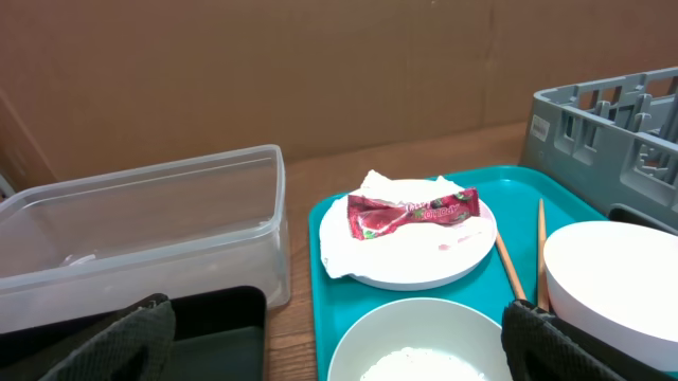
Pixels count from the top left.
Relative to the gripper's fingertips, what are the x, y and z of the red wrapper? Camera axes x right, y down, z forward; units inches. [1.6, -0.3, 10.6]
